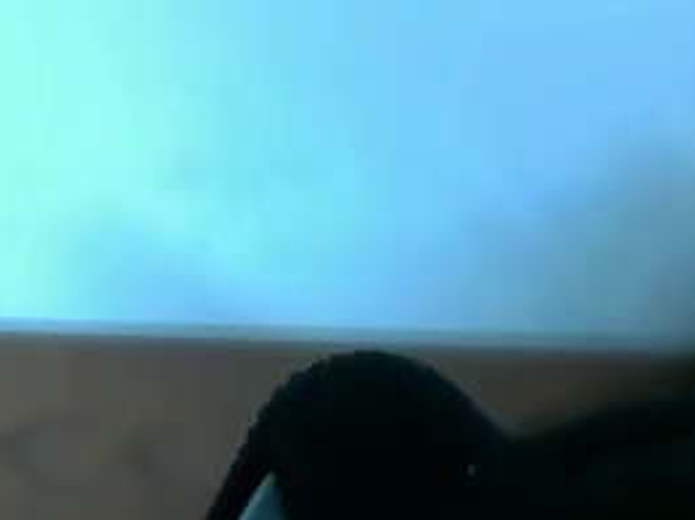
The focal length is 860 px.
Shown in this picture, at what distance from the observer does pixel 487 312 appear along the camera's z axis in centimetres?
64.2

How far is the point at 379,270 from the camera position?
60.5 centimetres

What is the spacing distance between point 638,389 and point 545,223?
5.99 inches

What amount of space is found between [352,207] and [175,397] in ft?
0.580

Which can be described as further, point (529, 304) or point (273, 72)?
point (529, 304)

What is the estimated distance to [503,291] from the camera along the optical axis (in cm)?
62.8

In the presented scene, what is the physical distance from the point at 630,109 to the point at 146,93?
0.960 feet

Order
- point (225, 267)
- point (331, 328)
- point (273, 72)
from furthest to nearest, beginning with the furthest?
point (331, 328)
point (225, 267)
point (273, 72)

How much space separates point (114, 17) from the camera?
18.12 inches

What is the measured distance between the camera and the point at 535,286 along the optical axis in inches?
24.63

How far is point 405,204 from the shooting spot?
1.859ft

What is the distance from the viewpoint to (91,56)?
0.476m

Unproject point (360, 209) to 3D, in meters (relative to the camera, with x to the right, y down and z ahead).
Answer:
(0.008, -0.034, 0.566)

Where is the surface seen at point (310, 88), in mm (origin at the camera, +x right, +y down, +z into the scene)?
(-22, -102, 501)

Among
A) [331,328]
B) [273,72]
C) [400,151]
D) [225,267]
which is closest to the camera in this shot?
[273,72]

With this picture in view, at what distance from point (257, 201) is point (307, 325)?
0.122 metres

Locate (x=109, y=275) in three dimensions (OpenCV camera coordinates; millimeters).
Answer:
(-165, 10, 591)

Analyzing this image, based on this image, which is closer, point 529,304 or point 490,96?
point 490,96

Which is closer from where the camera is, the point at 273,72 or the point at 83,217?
the point at 273,72

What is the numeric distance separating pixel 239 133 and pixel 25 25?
0.448 ft

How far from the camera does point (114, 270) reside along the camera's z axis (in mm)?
587

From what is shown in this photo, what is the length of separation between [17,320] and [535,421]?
0.373 m

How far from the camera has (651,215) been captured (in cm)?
58.7
